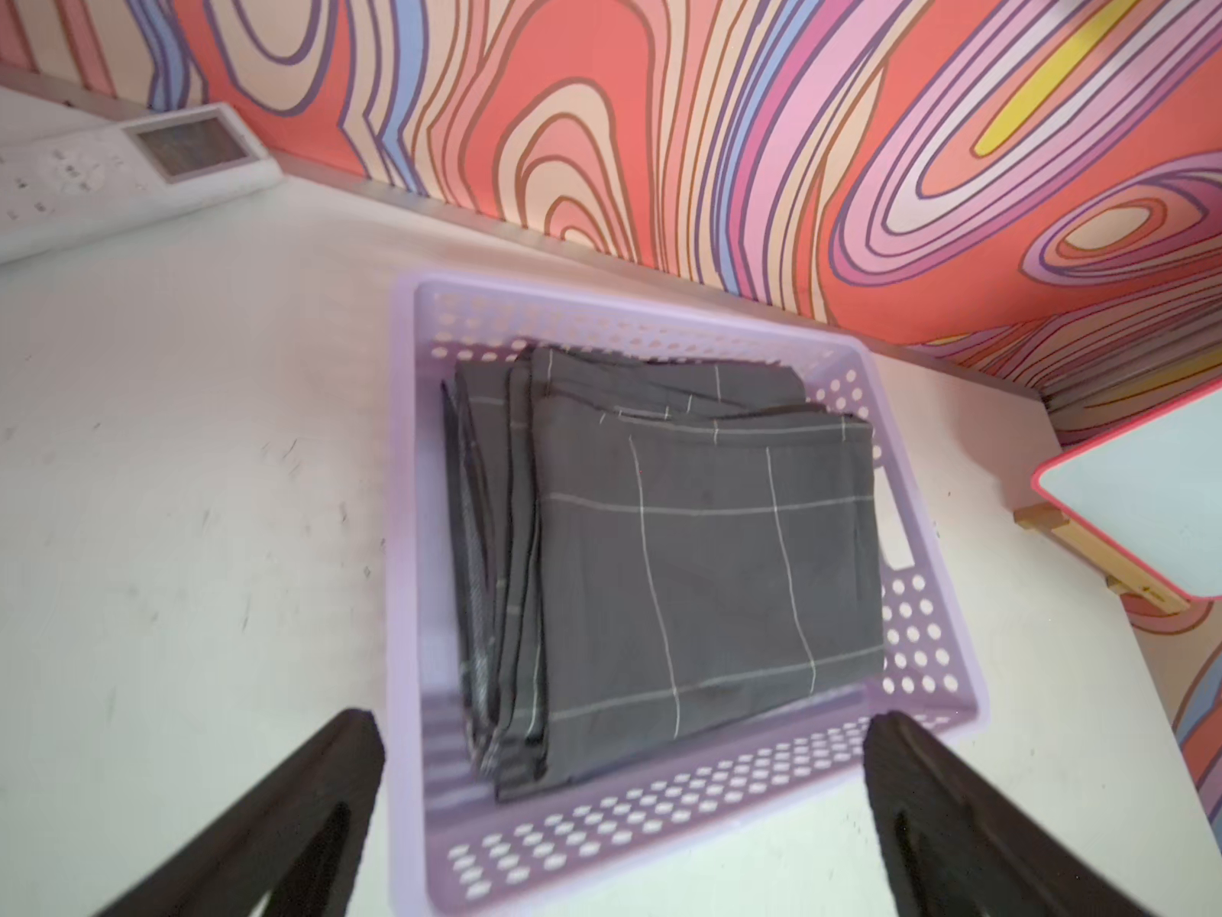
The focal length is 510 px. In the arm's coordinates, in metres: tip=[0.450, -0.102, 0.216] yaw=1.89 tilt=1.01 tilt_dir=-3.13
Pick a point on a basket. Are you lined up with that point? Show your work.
Basket: pixel (599, 835)
Spot straight below the gripper: (448, 735)
Offset right in the picture ≈ 0.061 m
Offset up in the picture ≈ -0.036 m
Picture right, in the arm's axes = (cos(yaw), sin(yaw)) = (cos(1.89), sin(1.89)) = (-0.314, 0.949)
Picture up, in the arm's axes = (-sin(yaw), cos(yaw)) = (-0.949, -0.314)
Move = offset right × picture right + offset up × picture up = 0.061 × (-0.314, 0.949) + (-0.036) × (-0.949, -0.314) = (0.015, 0.069) m
Goal = tip + move = (0.450, -0.102) + (0.015, 0.069) = (0.465, -0.033) m
Distance to move = √(0.015² + 0.069²) = 0.071 m
Lined up (within 0.02 m)? 0.071 ≥ 0.02, so no
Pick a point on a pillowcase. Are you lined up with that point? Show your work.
Pillowcase: pixel (679, 557)
Spot straight below the gripper: (448, 735)
Offset right in the picture ≈ 0.109 m
Offset up in the picture ≈ 0.084 m
Picture right, in the arm's axes = (cos(yaw), sin(yaw)) = (cos(1.89), sin(1.89)) = (-0.314, 0.949)
Picture up, in the arm's axes = (-sin(yaw), cos(yaw)) = (-0.949, -0.314)
Move = offset right × picture right + offset up × picture up = 0.109 × (-0.314, 0.949) + 0.084 × (-0.949, -0.314) = (-0.114, 0.077) m
Goal = tip + move = (0.450, -0.102) + (-0.114, 0.077) = (0.336, -0.025) m
Distance to move = √((-0.114)² + 0.077²) = 0.138 m
Lined up (within 0.02 m)? 0.138 ≥ 0.02, so no
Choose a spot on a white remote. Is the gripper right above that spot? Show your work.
White remote: pixel (85, 184)
Spot straight below the gripper: (448, 735)
Offset right in the picture ≈ -0.217 m
Offset up in the picture ≈ 0.237 m
Picture right, in the arm's axes = (cos(yaw), sin(yaw)) = (cos(1.89), sin(1.89)) = (-0.314, 0.949)
Picture up, in the arm's axes = (-sin(yaw), cos(yaw)) = (-0.949, -0.314)
Move = offset right × picture right + offset up × picture up = -0.217 × (-0.314, 0.949) + 0.237 × (-0.949, -0.314) = (-0.157, -0.280) m
Goal = tip + move = (0.450, -0.102) + (-0.157, -0.280) = (0.293, -0.382) m
Distance to move = √((-0.157)² + (-0.280)²) = 0.321 m
Lined up (within 0.02 m)? 0.321 ≥ 0.02, so no
